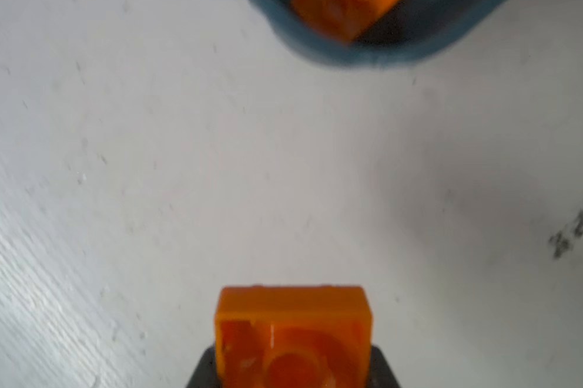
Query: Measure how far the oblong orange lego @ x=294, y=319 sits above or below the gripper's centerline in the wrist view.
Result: Up by 0.8 inches
